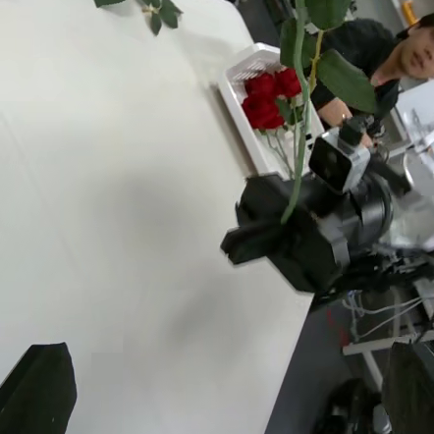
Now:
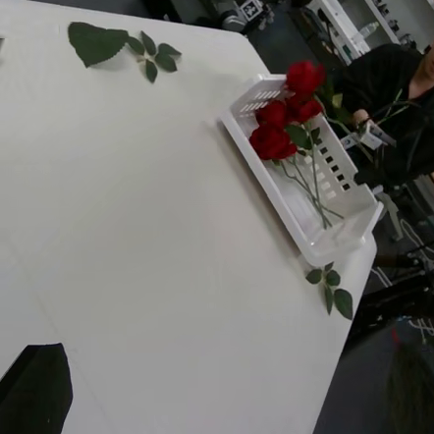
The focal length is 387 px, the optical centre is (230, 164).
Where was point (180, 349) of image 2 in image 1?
[179, 292]
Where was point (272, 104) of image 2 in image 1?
[262, 76]
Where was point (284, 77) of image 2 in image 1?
[278, 50]
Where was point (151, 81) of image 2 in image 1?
[155, 33]
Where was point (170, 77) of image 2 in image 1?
[171, 33]
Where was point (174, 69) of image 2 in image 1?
[175, 26]
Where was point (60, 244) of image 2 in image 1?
[75, 179]
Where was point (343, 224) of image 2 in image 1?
hidden
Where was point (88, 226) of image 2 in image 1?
[101, 165]
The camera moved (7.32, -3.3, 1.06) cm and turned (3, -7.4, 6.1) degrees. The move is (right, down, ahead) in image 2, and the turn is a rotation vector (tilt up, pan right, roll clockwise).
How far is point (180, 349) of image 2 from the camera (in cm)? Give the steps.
Same point in image 1: (179, 292)
Lens distortion: small
With the camera's turn undone = (179, 292) rotated by (-3, 7.4, -6.1) degrees = (244, 316)
Shift in x = 244 − 180 = 64 px
Pixels from centre = 244 − 230 = 14 px
Depth = (focal length × move right − pixels from centre × move ahead) / shift = (387 × 7.32 − 14 × 1.06) / 64 = (2832.84 − 14.84) / 64 = 2818 / 64 = 44.0 cm
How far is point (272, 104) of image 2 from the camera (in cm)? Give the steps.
Same point in image 1: (262, 76)
Lens distortion: small
With the camera's turn undone = (262, 76) rotated by (-3, 7.4, -6.1) degrees = (304, 90)
Shift in x = 304 − 272 = 32 px
Pixels from centre = 304 − 230 = 74 px
Depth = (focal length × move right − pixels from centre × move ahead) / shift = (387 × 7.32 − 74 × 1.06) / 32 = (2832.84 − 78.44) / 32 = 2754.4 / 32 = 86.1 cm
